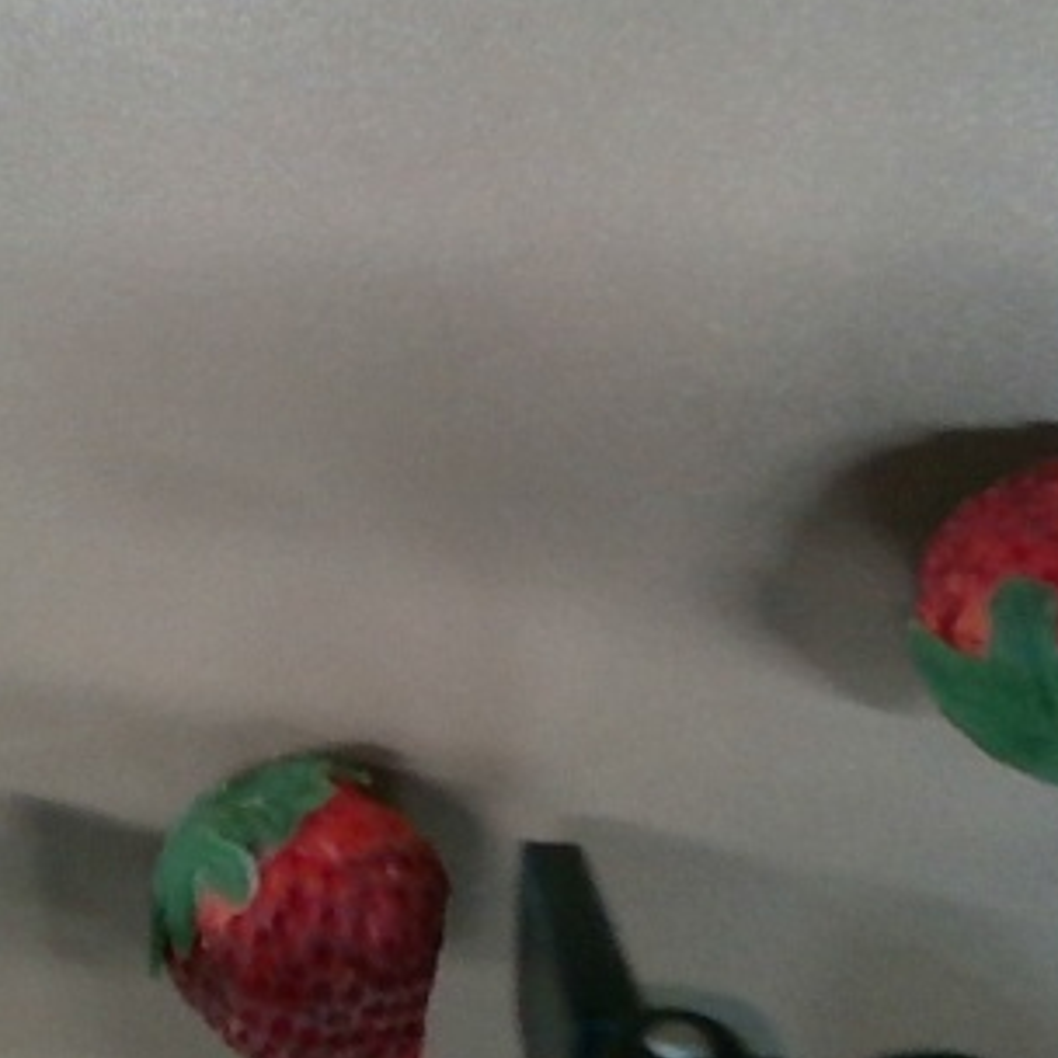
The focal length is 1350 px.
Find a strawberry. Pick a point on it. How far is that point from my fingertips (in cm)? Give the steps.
Where the fingertips would meet: pixel (250, 903), depth: about 16.4 cm
Strawberry: pixel (297, 885), depth: about 13.9 cm
Forward = object depth - fingertip depth = 13.9 - 16.4 = -2.5 cm
Right of the fingertips: about 0.6 cm
Down from the fingertips: about -1.1 cm
Distance = sqrt(forward^2 + right^2 + down^2) = sqrt((-2.5)^2 + 0.6^2 + (-1.1)^2) = 2.8 cm
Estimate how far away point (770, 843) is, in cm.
15.9
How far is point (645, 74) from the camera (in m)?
0.141
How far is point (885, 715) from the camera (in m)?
0.155
